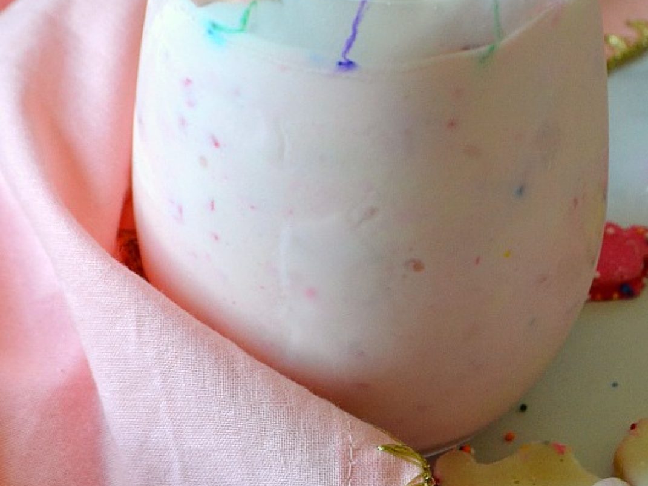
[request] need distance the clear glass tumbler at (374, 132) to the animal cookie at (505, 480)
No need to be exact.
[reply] 9 cm
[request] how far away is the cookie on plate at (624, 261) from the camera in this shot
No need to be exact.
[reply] 42 cm
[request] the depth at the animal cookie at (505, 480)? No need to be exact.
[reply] 37 cm
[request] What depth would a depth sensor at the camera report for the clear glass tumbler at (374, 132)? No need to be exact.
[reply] 33 cm
